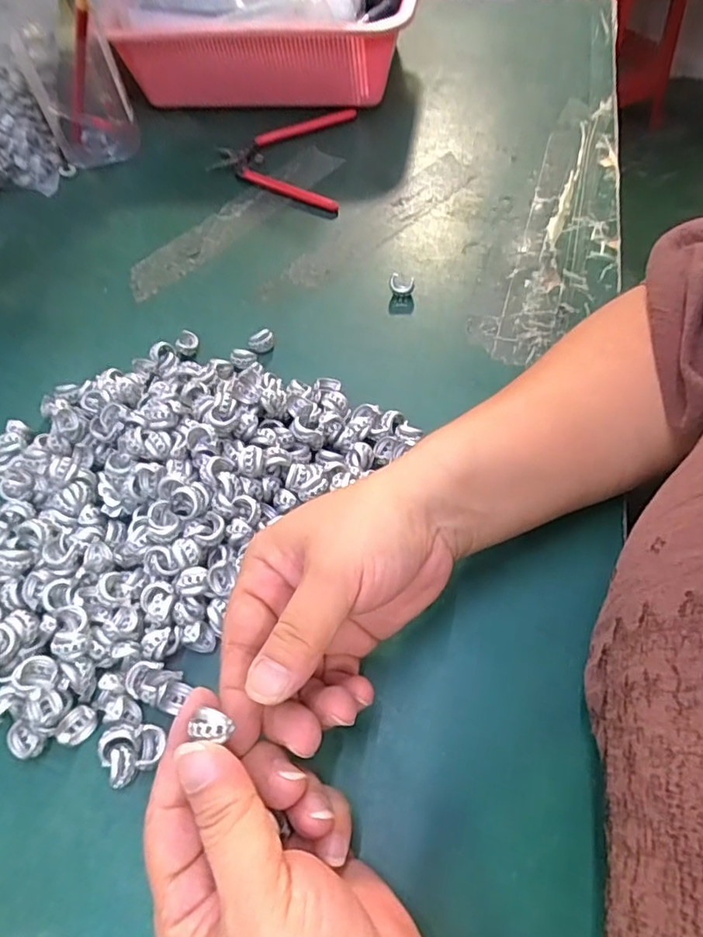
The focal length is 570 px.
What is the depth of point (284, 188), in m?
0.521
